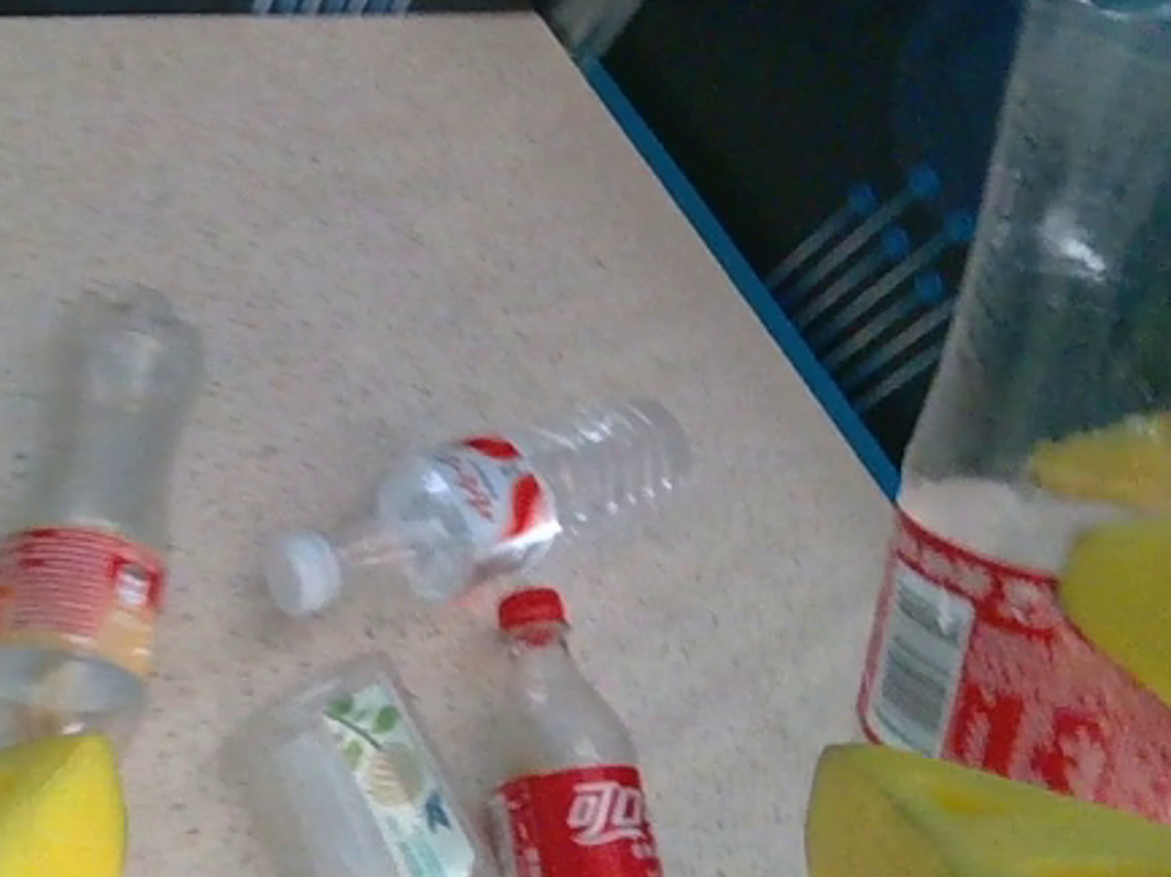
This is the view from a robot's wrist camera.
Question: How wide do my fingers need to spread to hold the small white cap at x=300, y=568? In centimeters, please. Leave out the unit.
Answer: 3.1

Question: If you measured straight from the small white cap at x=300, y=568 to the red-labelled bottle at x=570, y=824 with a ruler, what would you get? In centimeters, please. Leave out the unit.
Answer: 14.1

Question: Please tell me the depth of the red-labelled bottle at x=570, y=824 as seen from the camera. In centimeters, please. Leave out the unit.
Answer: 39.4

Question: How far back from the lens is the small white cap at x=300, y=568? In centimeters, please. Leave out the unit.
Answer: 41.2

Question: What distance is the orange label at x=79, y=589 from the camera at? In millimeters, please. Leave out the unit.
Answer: 352

